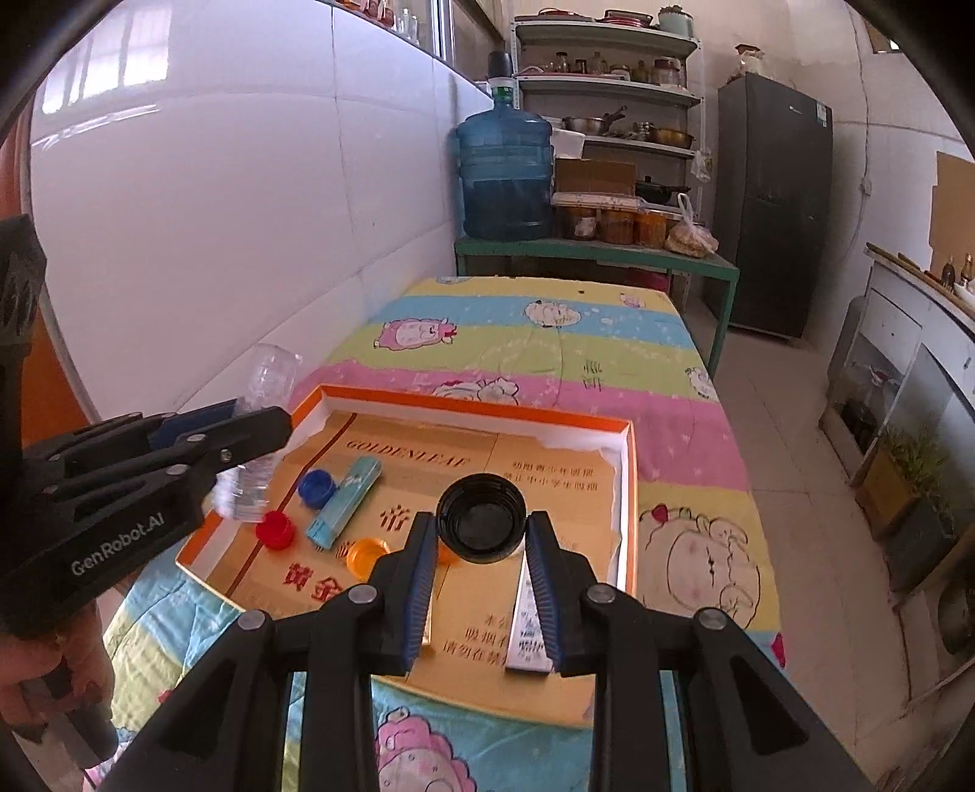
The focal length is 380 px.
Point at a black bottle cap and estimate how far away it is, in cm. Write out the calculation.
Position in the image: (482, 512)
Edges: (481, 473), (481, 563)
Span in pixels = 563 - 473 = 90 px
Actual span: about 3.1 cm
Depth = focal length * actual span / span in pixels = 380 * 3.1 / 90 = 13.1 cm
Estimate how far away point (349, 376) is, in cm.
42.3
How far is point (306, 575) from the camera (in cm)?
22.8
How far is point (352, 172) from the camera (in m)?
0.464
